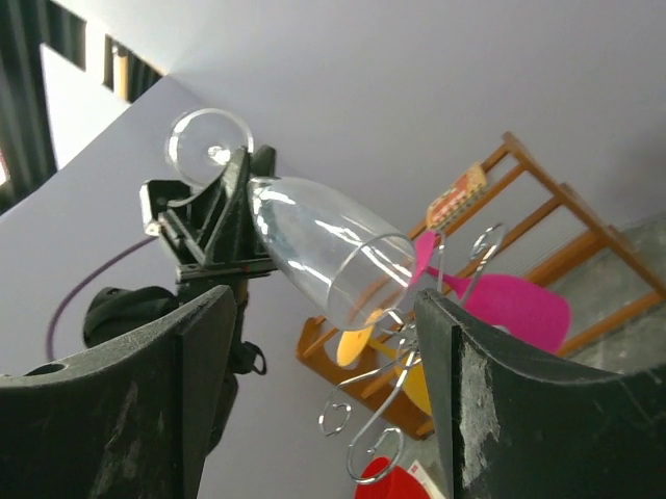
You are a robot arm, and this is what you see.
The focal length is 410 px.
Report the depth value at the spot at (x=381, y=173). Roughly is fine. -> 90 centimeters
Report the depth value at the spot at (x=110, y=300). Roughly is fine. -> 33 centimeters
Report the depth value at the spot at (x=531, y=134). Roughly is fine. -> 68 centimeters
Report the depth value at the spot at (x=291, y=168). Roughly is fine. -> 103 centimeters
